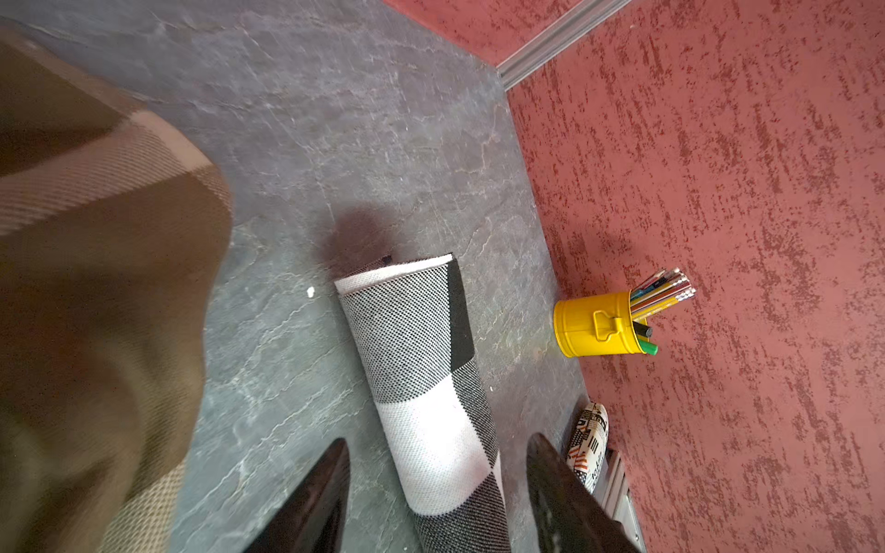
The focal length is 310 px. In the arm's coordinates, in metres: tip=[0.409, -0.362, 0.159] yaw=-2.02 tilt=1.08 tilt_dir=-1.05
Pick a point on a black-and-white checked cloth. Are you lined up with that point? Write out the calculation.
Black-and-white checked cloth: at (404, 302)
Where the gripper would land if lowered straight down: (264, 421)
Gap right in the image: about 0.044 m
Gap up in the image: about 0.065 m
Image right, in the arm's axes = (cos(yaw), sin(yaw)) = (cos(-2.02), sin(-2.02)) = (-0.434, -0.901)
Image up, in the arm's axes = (-sin(yaw), cos(yaw)) = (0.901, -0.434)
Move = gap right * image right + gap up * image up = 0.044 * (-0.434, -0.901) + 0.065 * (0.901, -0.434) = (0.039, -0.068) m
New position = tip + move = (0.409, -0.362) + (0.039, -0.068) = (0.448, -0.430) m
Distance to move = sqrt(0.039^2 + (-0.068)^2) = 0.078 m
Lined up (within 0.02 m)? 0.078 >= 0.02, so no
